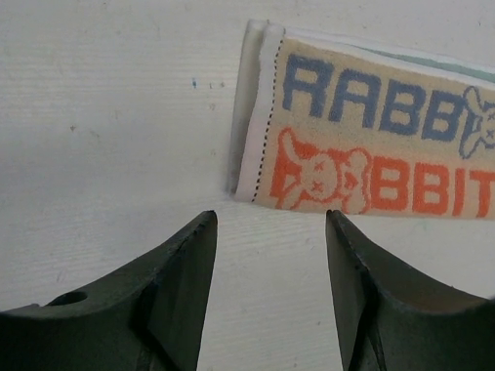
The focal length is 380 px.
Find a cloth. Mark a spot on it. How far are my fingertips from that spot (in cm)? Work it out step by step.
Where the fingertips would meet: at (272, 214), depth: about 14.8 cm
Cloth: at (352, 126), depth: about 28.9 cm
Forward = object depth - fingertip depth = 28.9 - 14.8 = 14.1 cm
Right of the fingertips: about 5.3 cm
Down from the fingertips: about -4.3 cm
Distance = sqrt(forward^2 + right^2 + down^2) = sqrt(14.1^2 + 5.3^2 + (-4.3)^2) = 15.7 cm
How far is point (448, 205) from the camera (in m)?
0.33
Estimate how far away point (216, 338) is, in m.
0.27
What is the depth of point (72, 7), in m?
0.22
